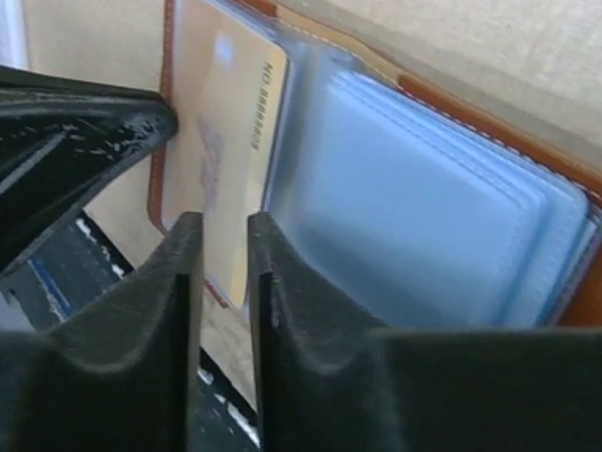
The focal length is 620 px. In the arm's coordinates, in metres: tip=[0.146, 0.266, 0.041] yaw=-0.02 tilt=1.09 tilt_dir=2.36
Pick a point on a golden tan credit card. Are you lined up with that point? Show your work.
Golden tan credit card: at (228, 71)
Spot straight below the gripper: (289, 208)
Gap right in the image ≈ -0.026 m
Gap up in the image ≈ 0.033 m
Image right, in the arm's axes = (cos(yaw), sin(yaw)) = (cos(-0.02), sin(-0.02)) = (1.000, -0.020)
Image up, in the arm's axes = (-sin(yaw), cos(yaw)) = (0.020, 1.000)
Move = gap right × image right + gap up × image up = -0.026 × (1.000, -0.020) + 0.033 × (0.020, 1.000) = (-0.025, 0.034) m
Target = tip + move = (0.146, 0.266) + (-0.025, 0.034) = (0.121, 0.300) m
Distance to move = √((-0.025)² + 0.034²) = 0.042 m
Lined up (within 0.02 m)? 0.042 ≥ 0.02, so no
